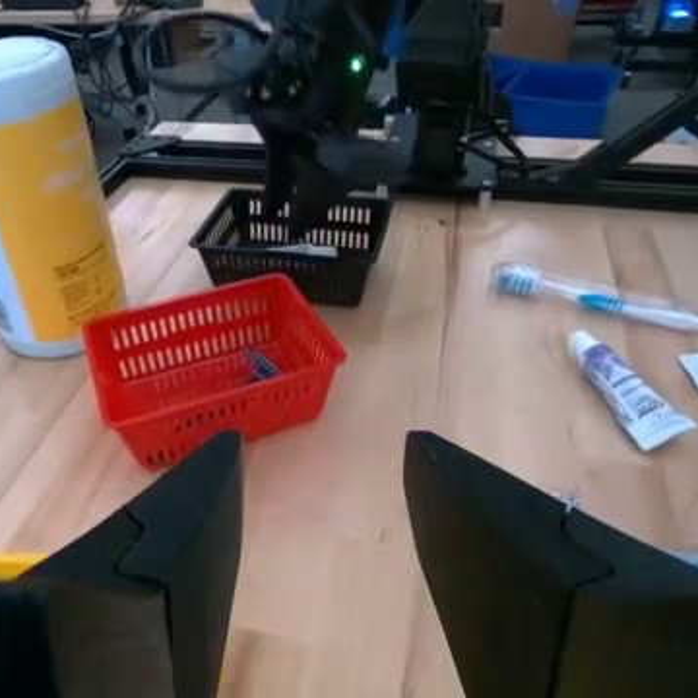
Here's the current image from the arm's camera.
remaining stroke from fingertips to the toothpaste tube at pixel column 650, row 419 - 261 mm.
the toothpaste tube at pixel column 650, row 419 left or right of hand - Right.
